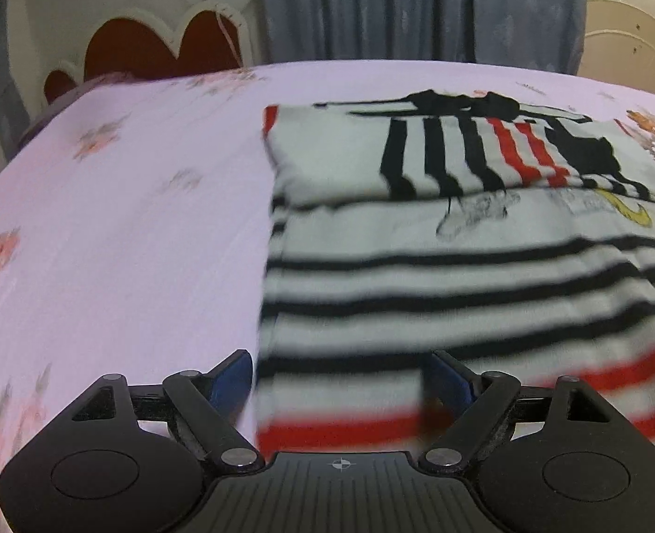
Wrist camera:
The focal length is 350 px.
farther one between the small white garment at (435,276) and the red scalloped headboard at (155,47): The red scalloped headboard.
farther one between the pink flowered bedsheet at (132,230) and the grey curtain at (412,1): The grey curtain.
farther one between the point at (288,423) and the point at (508,35): The point at (508,35).
